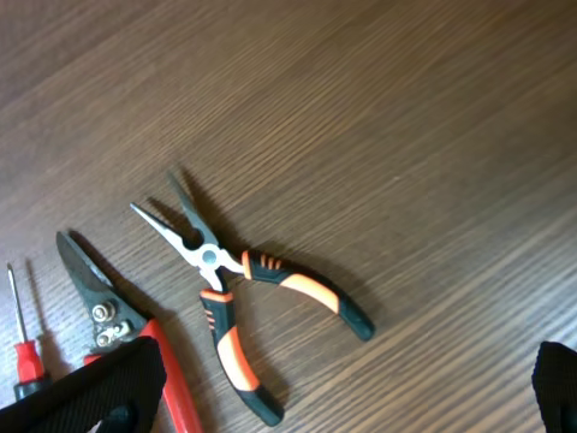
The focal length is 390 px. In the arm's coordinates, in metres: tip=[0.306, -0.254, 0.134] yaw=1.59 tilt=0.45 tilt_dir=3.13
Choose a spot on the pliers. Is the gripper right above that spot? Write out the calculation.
Pliers: pixel (261, 268)
Where the gripper would land: (344, 275)
Gap right in the picture ~ -0.049 m
Gap up in the picture ~ 0.006 m
Picture right, in the arm's axes = (cos(yaw), sin(yaw)) = (cos(1.59), sin(1.59)) = (-0.019, 1.000)
Picture up, in the arm's axes = (-sin(yaw), cos(yaw)) = (-1.000, -0.019)
Move = gap right * picture right + gap up * picture up = -0.049 * (-0.019, 1.000) + 0.006 * (-1.000, -0.019) = (-0.005, -0.049) m
New position = tip + move = (0.306, -0.254) + (-0.005, -0.049) = (0.301, -0.303) m
Distance to move = sqrt((-0.005)**2 + (-0.049)**2) = 0.049 m
Lined up (within 0.02 m)? 0.049 >= 0.02, so no
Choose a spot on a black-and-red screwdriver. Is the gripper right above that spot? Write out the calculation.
Black-and-red screwdriver: pixel (34, 378)
Where the gripper would land: (344, 275)
Gap right in the picture ~ -0.189 m
Gap up in the picture ~ -0.062 m
Picture right, in the arm's axes = (cos(yaw), sin(yaw)) = (cos(1.59), sin(1.59)) = (-0.019, 1.000)
Picture up, in the arm's axes = (-sin(yaw), cos(yaw)) = (-1.000, -0.019)
Move = gap right * picture right + gap up * picture up = -0.189 * (-0.019, 1.000) + (-0.062) * (-1.000, -0.019) = (0.066, -0.188) m
New position = tip + move = (0.306, -0.254) + (0.066, -0.188) = (0.372, -0.442) m
Distance to move = sqrt(0.066**2 + (-0.188)**2) = 0.199 m
Lined up (within 0.02 m)? 0.199 >= 0.02, so no
